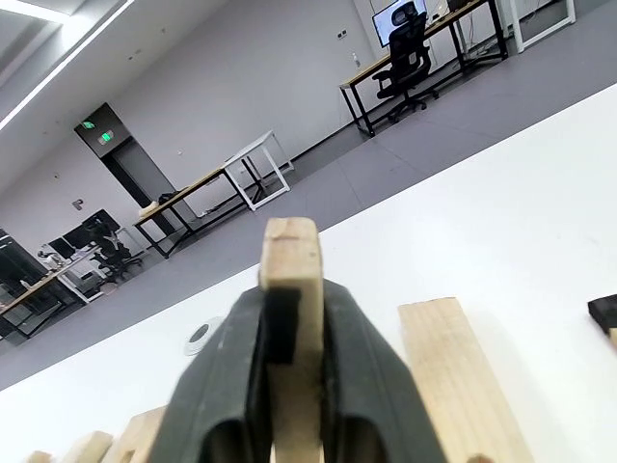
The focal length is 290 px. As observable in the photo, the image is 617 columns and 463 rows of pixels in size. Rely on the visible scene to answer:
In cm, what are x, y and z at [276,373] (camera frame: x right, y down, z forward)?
(-0.6, 2.6, 6.5)

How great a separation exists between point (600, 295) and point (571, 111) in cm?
26.0

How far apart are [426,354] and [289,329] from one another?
0.123 metres

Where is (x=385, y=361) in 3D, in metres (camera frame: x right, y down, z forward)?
(0.016, 0.022, 0.059)

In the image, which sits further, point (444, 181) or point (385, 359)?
point (444, 181)

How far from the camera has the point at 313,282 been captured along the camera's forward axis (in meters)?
0.062

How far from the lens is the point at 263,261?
66 millimetres

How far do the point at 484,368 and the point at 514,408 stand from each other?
20 mm

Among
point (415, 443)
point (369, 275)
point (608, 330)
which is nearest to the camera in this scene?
point (415, 443)

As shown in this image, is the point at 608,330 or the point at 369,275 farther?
the point at 369,275

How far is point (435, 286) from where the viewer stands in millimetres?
216

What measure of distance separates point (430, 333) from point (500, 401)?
4.6 cm

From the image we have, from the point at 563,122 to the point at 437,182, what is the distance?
13.1cm

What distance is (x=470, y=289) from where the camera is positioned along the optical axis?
197 millimetres

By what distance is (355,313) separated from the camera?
2.68 inches

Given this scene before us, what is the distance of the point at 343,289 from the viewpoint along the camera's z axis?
0.075m

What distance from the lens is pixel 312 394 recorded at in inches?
2.67

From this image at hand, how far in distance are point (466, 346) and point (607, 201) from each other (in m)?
0.155

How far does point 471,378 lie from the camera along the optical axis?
13.9 centimetres

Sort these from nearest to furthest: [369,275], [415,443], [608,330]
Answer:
[415,443] → [608,330] → [369,275]

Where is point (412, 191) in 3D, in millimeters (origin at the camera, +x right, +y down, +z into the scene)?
(129, -76, 351)

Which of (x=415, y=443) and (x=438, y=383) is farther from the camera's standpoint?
(x=438, y=383)

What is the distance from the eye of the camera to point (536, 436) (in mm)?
123
